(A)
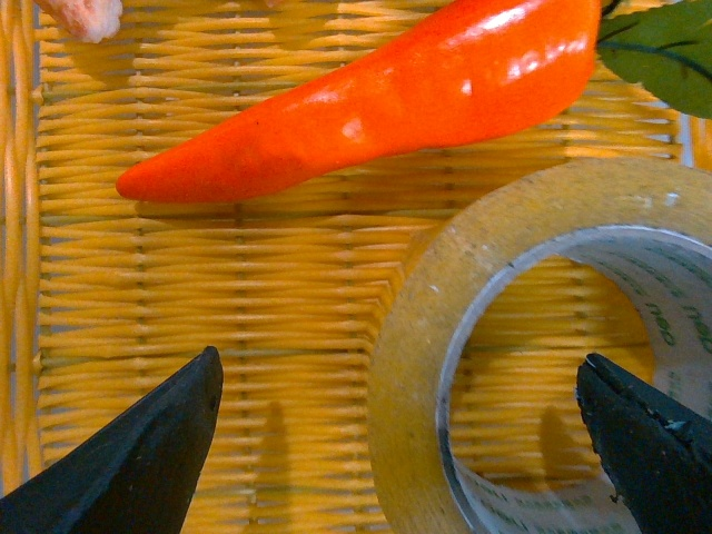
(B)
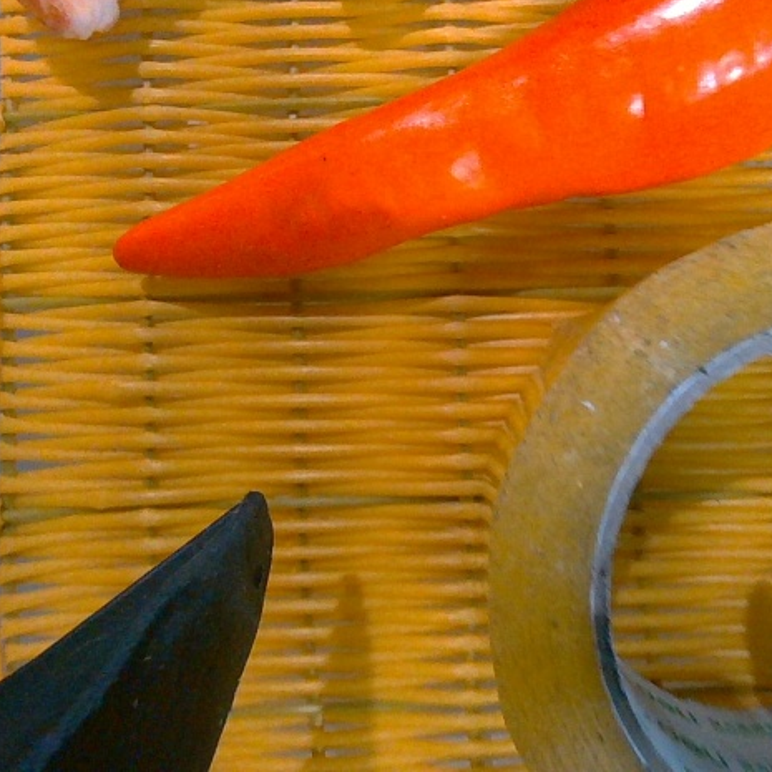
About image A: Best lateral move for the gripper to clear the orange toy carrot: left.
